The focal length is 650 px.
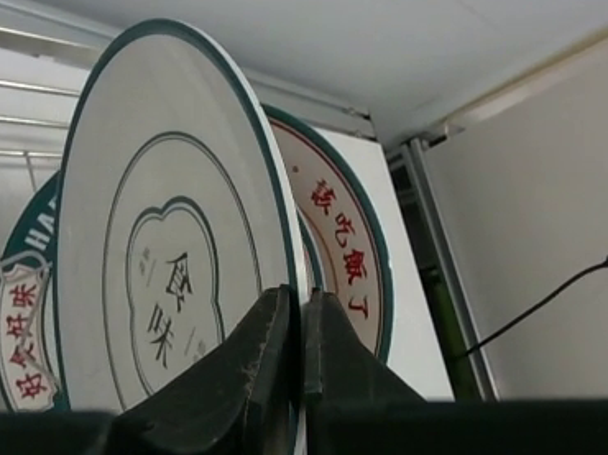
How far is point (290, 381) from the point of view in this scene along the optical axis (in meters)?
0.126

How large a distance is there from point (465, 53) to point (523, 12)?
81mm

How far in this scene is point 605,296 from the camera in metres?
0.771

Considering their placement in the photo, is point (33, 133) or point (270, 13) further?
point (270, 13)

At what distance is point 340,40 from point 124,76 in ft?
1.614

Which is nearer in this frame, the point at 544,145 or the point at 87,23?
the point at 87,23

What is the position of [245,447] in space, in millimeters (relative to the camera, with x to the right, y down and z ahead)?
(-6, 24, 70)

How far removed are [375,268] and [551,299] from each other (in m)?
0.584

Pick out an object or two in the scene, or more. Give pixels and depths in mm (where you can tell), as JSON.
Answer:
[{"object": "held plate", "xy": [150, 242], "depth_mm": 197}, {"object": "thin cable", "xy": [528, 314]}]

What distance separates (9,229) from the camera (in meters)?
0.377

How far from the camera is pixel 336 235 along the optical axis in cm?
28.4

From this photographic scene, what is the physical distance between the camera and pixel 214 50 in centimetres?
16.8

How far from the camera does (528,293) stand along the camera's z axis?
2.737ft

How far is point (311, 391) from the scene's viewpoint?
8.8cm

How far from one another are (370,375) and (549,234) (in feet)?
2.595

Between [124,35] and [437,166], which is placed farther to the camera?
[437,166]

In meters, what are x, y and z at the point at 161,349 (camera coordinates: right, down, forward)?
(-0.042, 0.036, 0.194)

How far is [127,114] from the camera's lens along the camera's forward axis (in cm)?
20.2
